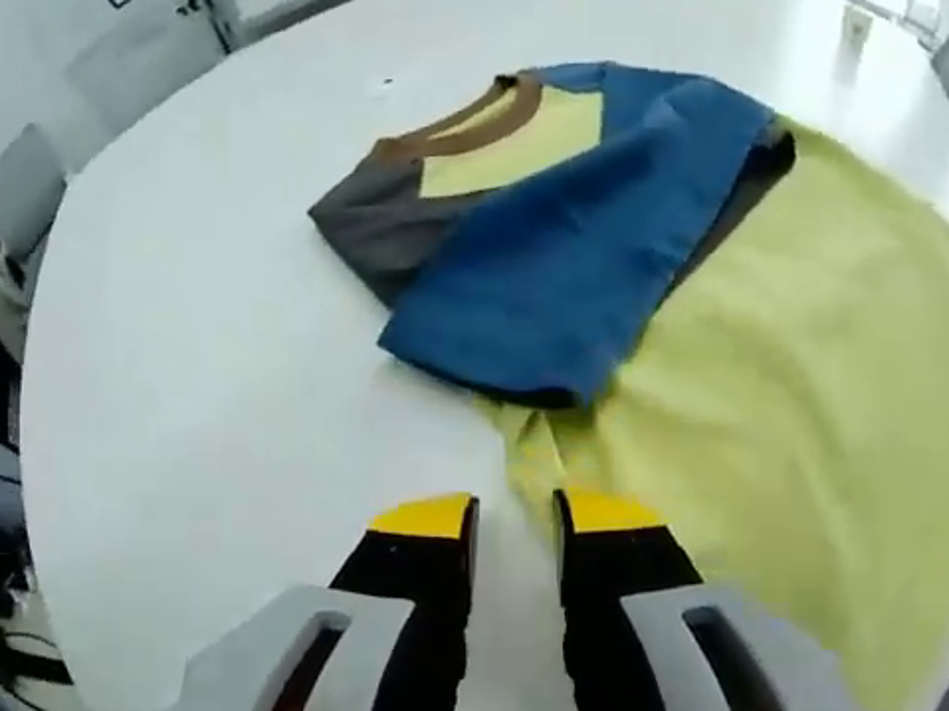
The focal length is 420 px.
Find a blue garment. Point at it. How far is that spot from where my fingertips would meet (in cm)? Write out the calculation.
Where the fingertips would meet: pixel (504, 463), depth ≈ 12.4 cm
Blue garment: pixel (537, 296), depth ≈ 17.2 cm
Ahead = object depth - fingertip depth = 17.2 - 12.4 = 4.8 cm
Right of the fingertips ≈ 1.3 cm
Down from the fingertips ≈ -5.2 cm
Total distance = √(ahead² + right² + down²) = √(4.8² + 1.3² + (-5.2)²) = 7.2 cm
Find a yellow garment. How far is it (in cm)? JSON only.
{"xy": [803, 408], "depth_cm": 13.9}
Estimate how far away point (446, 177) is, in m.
0.240
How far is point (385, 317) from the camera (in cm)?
18.9
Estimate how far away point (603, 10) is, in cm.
47.6
